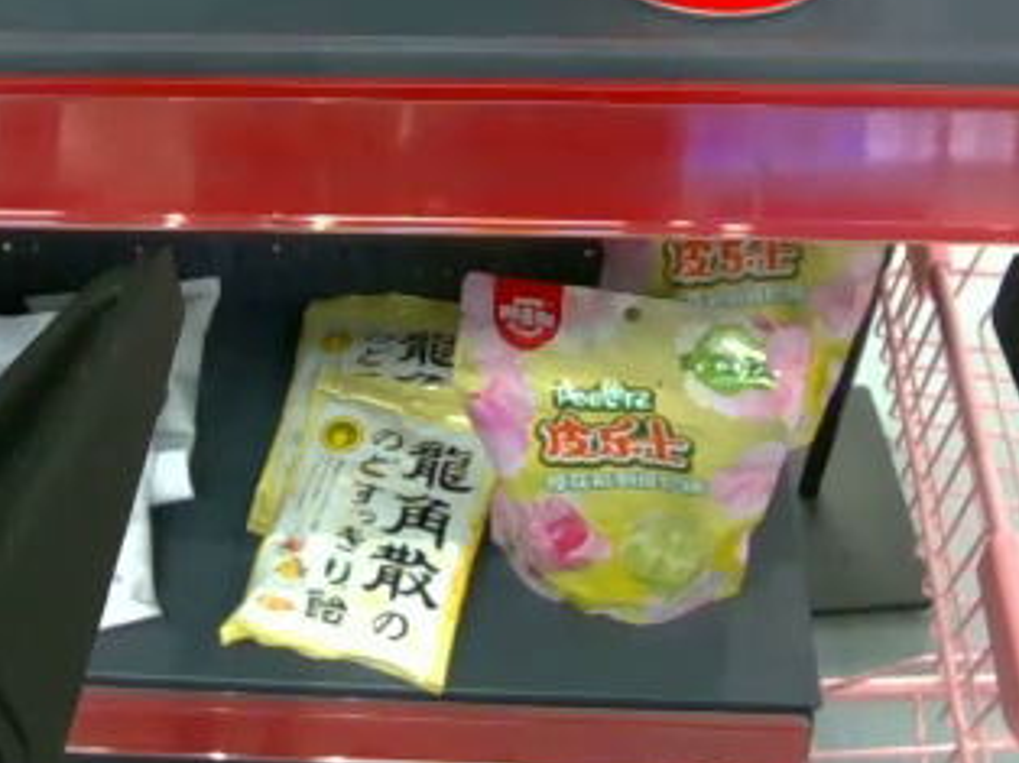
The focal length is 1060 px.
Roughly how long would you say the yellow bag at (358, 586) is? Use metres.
0.180 metres
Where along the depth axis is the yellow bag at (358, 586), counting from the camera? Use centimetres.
62.0 centimetres
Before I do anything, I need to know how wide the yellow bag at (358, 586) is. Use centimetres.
12.4 centimetres
